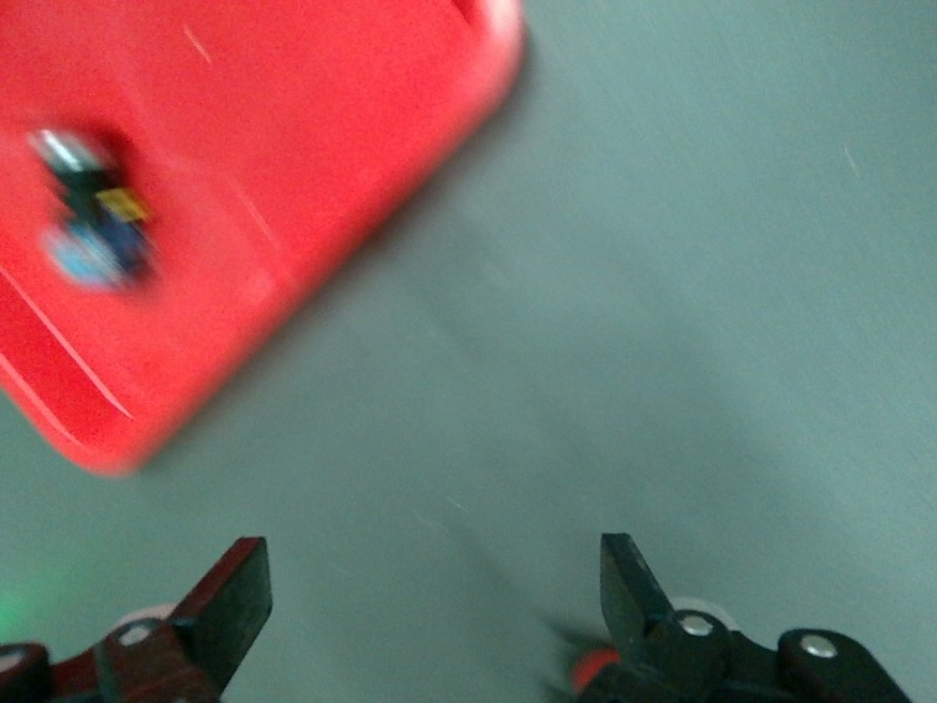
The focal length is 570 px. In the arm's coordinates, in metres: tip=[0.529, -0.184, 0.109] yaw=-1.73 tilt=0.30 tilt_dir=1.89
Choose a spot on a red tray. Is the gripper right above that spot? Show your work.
Red tray: at (271, 125)
Spot straight below the gripper: (514, 434)
Offset right in the picture ≈ -0.114 m
Offset up in the picture ≈ 0.147 m
Picture right, in the arm's axes = (cos(yaw), sin(yaw)) = (cos(-1.73), sin(-1.73)) = (-0.159, -0.987)
Picture up, in the arm's axes = (-sin(yaw), cos(yaw)) = (0.987, -0.159)
Move = offset right · picture right + offset up · picture up = -0.114 · (-0.159, -0.987) + 0.147 · (0.987, -0.159) = (0.163, 0.089) m
Target = tip + move = (0.529, -0.184) + (0.163, 0.089) = (0.692, -0.095) m
Length of the move = √(0.163² + 0.089²) = 0.186 m
Lined up (within 0.02 m)? 0.186 ≥ 0.02, so no
